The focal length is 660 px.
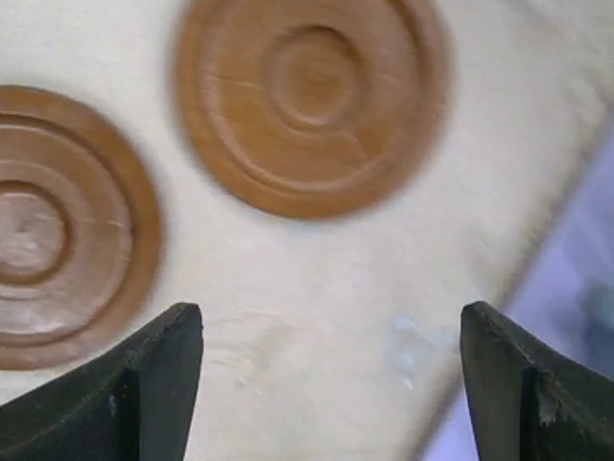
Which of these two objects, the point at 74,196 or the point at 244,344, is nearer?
the point at 74,196

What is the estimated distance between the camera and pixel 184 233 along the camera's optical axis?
271 millimetres

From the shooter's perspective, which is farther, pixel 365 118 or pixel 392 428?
pixel 392 428

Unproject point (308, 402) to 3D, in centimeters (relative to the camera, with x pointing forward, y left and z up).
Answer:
(29.4, -0.1, -7.7)

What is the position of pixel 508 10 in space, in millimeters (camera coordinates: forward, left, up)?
(271, -83, 91)

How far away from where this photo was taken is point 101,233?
260mm

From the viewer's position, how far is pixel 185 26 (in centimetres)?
24.6

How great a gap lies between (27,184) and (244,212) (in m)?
0.083

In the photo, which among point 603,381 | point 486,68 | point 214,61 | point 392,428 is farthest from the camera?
point 392,428

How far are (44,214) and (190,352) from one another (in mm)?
144

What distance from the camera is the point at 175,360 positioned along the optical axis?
0.126m

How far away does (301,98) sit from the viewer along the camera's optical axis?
261 millimetres

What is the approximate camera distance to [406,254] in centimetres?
28.6

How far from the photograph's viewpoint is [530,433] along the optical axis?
0.311 feet

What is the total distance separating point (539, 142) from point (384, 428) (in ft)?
0.480

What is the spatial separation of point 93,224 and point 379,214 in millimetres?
115

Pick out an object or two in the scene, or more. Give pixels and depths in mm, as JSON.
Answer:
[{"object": "tray", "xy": [611, 227], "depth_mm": 294}, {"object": "grooved coasters", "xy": [7, 226], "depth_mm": 256}]

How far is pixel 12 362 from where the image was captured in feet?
0.865
